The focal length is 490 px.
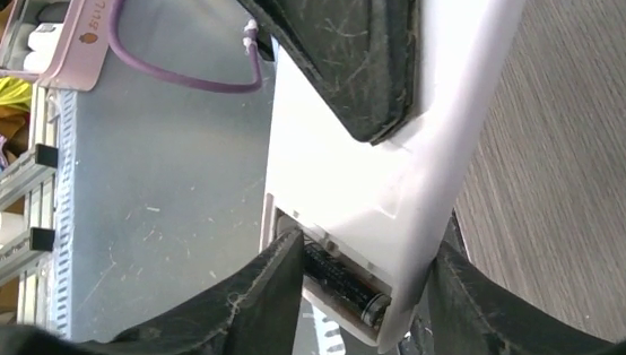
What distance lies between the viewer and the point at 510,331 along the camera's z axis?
0.236 feet

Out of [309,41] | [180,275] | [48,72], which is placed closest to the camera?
[309,41]

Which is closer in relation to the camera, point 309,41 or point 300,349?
point 309,41

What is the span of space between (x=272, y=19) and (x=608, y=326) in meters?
0.247

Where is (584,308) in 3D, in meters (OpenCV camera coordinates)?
(0.152, 0.073, 0.254)

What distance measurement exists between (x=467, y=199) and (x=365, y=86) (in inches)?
9.42

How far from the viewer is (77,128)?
0.679 meters

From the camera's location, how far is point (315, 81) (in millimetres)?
103

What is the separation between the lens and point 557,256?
270 millimetres

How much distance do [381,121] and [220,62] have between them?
0.444 m

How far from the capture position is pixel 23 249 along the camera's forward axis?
630 mm

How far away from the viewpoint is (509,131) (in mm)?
306

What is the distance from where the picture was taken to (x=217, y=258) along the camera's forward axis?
448 millimetres

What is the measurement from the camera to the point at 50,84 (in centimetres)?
68.8

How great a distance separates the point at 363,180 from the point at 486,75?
1.53 inches

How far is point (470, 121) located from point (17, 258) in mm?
676

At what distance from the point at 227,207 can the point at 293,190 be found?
0.328m

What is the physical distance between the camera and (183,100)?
0.542 meters

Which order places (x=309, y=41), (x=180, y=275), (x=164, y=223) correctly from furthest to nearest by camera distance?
(x=164, y=223) → (x=180, y=275) → (x=309, y=41)

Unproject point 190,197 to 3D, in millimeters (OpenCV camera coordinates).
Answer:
(-117, 20, 493)

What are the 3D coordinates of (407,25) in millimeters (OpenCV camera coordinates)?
(18, -28, 90)

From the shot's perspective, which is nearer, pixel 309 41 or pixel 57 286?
pixel 309 41

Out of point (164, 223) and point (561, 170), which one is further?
point (164, 223)
